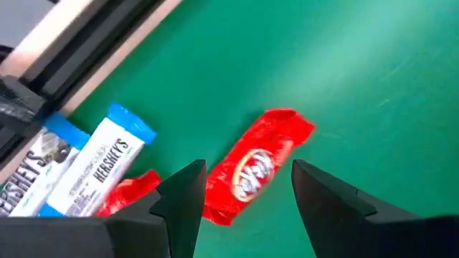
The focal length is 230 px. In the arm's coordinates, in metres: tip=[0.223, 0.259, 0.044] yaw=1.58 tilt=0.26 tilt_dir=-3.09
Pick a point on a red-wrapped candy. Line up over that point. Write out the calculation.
Red-wrapped candy: at (255, 165)
Spot straight below the gripper: (248, 157)
Gap right in the image ≈ 0.004 m
Gap up in the image ≈ -0.004 m
Image right, in the arm's axes = (cos(yaw), sin(yaw)) = (cos(1.58), sin(1.58)) = (-0.009, 1.000)
Image up, in the arm's axes = (-sin(yaw), cos(yaw)) = (-1.000, -0.009)
Move = gap right * image right + gap up * image up = 0.004 * (-0.009, 1.000) + (-0.004) * (-1.000, -0.009) = (0.004, 0.004) m
Goal = tip + move = (0.223, 0.259) + (0.004, 0.004) = (0.227, 0.263) m
Distance to move = sqrt(0.004^2 + 0.004^2) = 0.006 m
Already lined up (within 0.02 m)? 0.006 < 0.02, so yes
